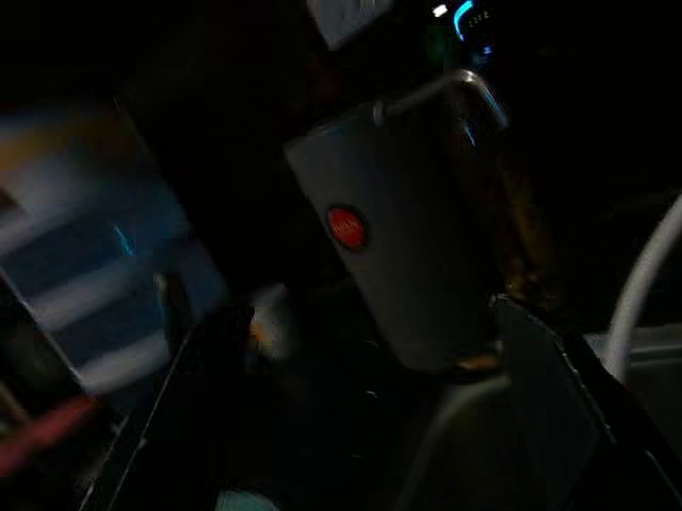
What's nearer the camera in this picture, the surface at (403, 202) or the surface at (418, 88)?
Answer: Closer: the surface at (418, 88)
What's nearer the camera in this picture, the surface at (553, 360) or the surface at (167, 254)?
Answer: Closer: the surface at (553, 360)
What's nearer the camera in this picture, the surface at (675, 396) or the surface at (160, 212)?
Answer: Closer: the surface at (675, 396)
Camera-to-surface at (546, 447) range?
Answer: 0.079 metres.
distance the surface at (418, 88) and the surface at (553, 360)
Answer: Best guess: 0.211 metres.
